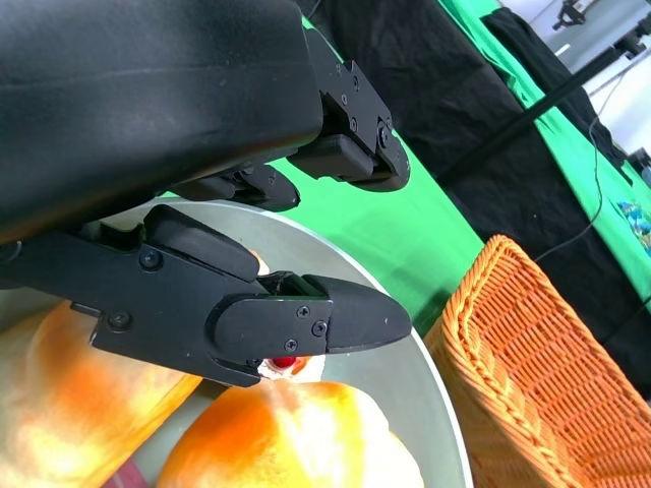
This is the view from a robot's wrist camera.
camera to the spot at (493, 162) distance pls
Approximately 74.5 cm.
Distance from camera: which is greater, the spot at (293, 341) or the spot at (274, 242)?
The spot at (274, 242).
At what distance from the camera does the spot at (258, 19) appear?
Approximately 7.3 cm.
